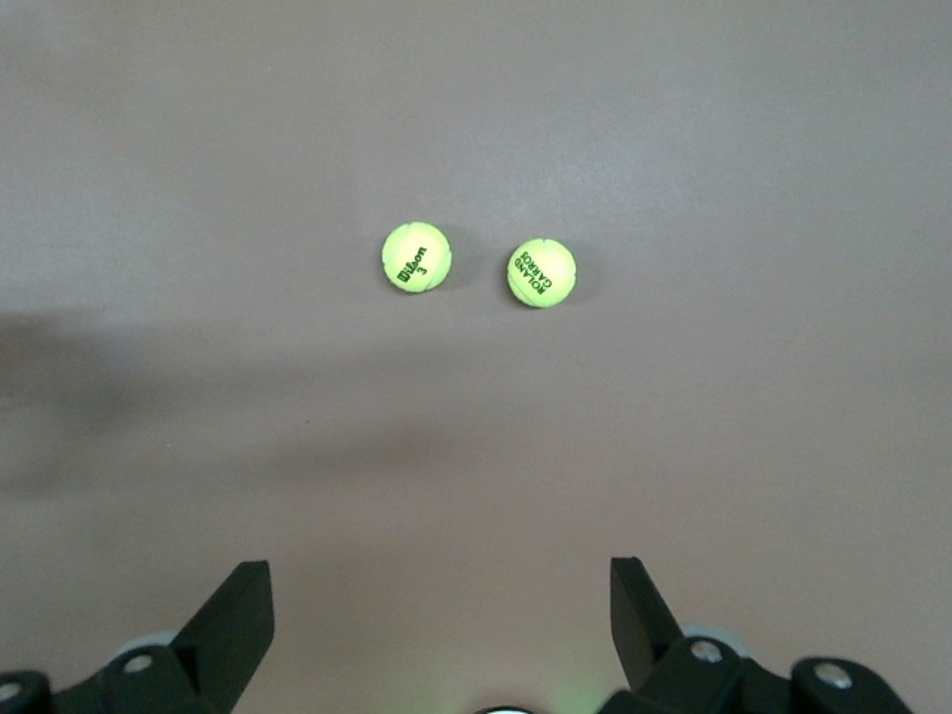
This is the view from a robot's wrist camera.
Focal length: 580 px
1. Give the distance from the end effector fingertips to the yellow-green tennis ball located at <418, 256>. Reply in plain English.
roughly 0.418 metres
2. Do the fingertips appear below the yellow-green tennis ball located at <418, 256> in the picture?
yes
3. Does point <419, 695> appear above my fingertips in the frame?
no
